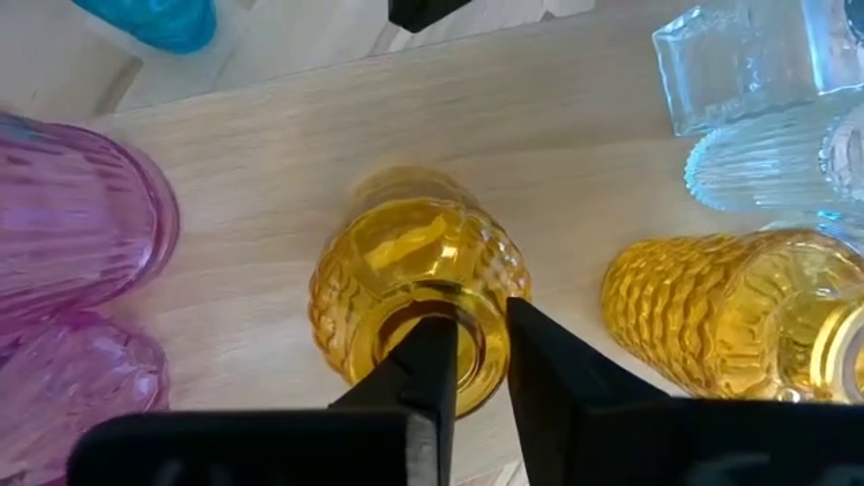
(1) Work out where to send the fingers, relative to themselves, to reach the amber vase located at 412,304.
Solution: 0.7 inches left, 0.3 inches up and 0.4 inches back to reach the amber vase located at 412,304.
